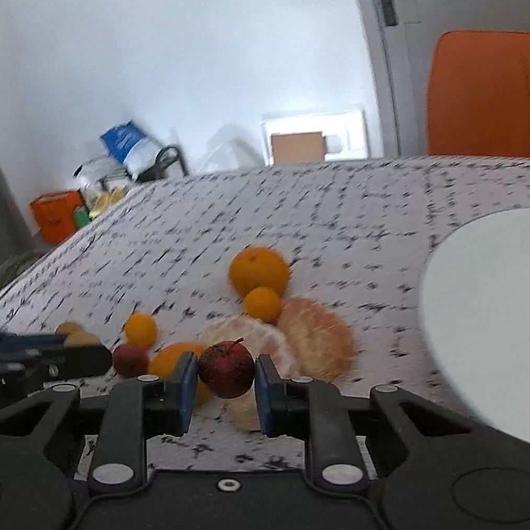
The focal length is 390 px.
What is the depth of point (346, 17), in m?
1.291
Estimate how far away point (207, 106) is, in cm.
176.9
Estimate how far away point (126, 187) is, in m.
2.011
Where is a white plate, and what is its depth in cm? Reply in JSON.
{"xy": [527, 308], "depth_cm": 18.8}
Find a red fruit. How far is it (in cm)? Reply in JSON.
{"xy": [224, 365], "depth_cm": 12.6}
